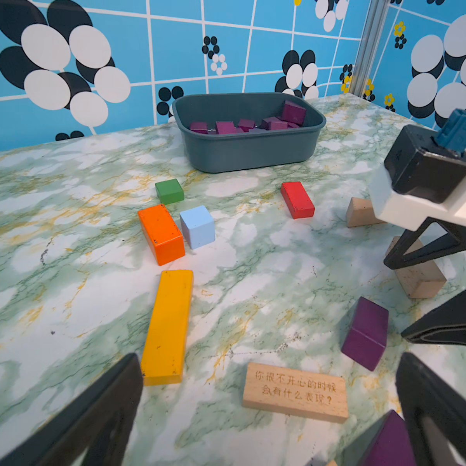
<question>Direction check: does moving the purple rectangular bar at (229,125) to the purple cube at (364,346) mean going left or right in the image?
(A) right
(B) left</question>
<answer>A</answer>
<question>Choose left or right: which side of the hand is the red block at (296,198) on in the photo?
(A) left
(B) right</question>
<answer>B</answer>
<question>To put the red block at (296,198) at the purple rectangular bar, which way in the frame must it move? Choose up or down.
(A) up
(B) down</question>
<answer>A</answer>
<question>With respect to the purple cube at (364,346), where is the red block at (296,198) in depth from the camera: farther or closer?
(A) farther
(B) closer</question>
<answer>A</answer>
